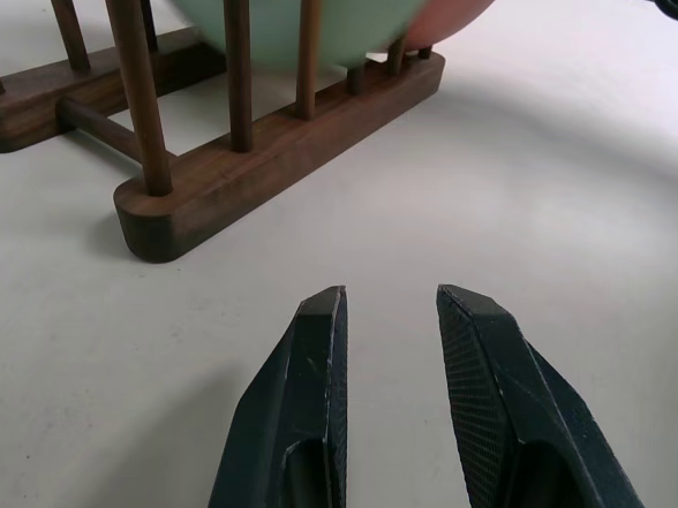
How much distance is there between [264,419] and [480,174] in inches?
7.71

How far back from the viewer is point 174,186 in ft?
0.539

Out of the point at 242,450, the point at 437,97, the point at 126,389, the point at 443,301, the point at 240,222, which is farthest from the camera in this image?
the point at 437,97

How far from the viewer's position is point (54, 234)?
0.170 meters

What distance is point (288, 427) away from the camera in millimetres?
62

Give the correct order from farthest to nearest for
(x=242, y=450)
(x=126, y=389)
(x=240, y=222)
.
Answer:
(x=240, y=222) → (x=126, y=389) → (x=242, y=450)

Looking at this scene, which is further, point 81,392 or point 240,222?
point 240,222

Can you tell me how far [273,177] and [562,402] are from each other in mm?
155

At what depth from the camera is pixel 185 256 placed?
0.171 metres

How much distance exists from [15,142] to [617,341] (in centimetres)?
26.0

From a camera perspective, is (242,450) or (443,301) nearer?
(242,450)

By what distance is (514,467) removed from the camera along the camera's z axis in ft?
0.195

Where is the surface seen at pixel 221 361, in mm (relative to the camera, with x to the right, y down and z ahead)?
(-35, 32, 137)

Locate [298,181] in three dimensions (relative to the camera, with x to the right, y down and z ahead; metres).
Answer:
(-0.019, -0.034, 0.211)

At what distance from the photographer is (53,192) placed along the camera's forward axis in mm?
187

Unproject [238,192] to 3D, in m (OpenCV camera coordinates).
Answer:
(-0.039, -0.024, 0.181)

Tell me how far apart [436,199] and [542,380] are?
15.3 cm

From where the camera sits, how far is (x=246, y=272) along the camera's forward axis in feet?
0.551

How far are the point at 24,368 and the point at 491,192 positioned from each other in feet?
0.644

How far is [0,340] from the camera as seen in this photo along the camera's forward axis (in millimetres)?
136

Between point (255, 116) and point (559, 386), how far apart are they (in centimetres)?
21.6

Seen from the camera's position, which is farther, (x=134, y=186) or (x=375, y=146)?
(x=375, y=146)

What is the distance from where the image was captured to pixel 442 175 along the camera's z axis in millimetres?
226
